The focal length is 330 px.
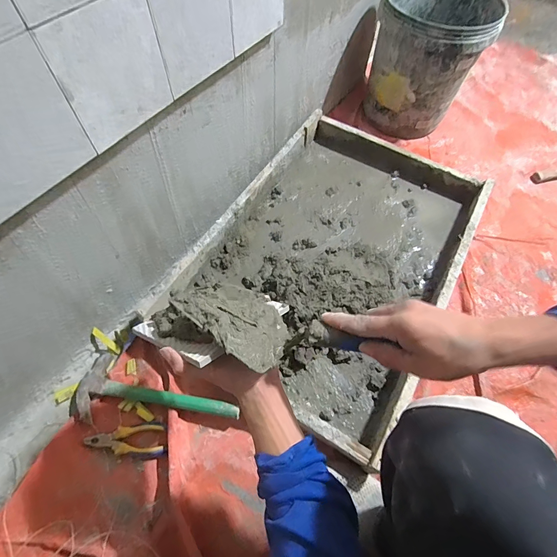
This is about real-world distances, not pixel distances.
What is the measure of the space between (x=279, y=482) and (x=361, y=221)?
2.239ft

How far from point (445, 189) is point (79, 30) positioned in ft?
2.894

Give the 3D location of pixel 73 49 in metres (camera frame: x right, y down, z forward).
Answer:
(-0.228, -0.255, 0.370)

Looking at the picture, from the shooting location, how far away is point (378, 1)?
0.954 metres

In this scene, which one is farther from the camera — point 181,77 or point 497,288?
point 497,288

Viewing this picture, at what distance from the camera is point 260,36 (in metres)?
0.618

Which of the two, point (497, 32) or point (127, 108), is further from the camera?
point (497, 32)

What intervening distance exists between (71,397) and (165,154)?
51.3 centimetres

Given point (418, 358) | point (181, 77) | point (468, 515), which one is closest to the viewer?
point (468, 515)

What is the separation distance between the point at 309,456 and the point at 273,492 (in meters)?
0.049

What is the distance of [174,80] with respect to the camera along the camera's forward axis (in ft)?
1.655

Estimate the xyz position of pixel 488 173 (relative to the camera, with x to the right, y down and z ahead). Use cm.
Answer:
(63.9, -31.9, 100.9)

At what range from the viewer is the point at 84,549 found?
21.17 inches

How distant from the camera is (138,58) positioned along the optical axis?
0.440 meters

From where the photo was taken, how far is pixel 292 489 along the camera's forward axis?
1.078 feet

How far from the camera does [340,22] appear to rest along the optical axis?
34.40 inches

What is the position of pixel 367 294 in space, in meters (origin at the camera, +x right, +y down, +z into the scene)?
(0.190, 0.033, 0.707)

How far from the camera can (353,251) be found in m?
0.814

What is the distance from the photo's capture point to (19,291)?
0.494 meters

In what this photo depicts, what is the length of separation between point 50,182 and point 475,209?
0.880 metres

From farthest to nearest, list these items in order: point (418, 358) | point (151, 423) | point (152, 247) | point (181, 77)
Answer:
point (152, 247), point (151, 423), point (181, 77), point (418, 358)

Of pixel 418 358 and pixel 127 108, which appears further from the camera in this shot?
pixel 127 108

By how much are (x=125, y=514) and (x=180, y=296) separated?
18.16 inches
